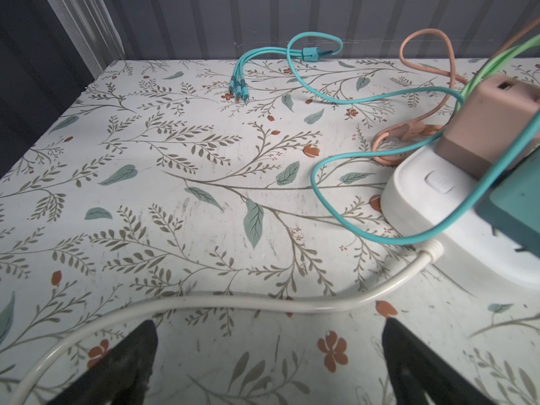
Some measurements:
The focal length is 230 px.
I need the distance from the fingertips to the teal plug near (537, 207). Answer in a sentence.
The gap is 14cm.
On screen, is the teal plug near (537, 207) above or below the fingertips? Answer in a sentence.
The teal plug near (537, 207) appears above the fingertips in the image.
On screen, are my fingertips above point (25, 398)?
Yes.
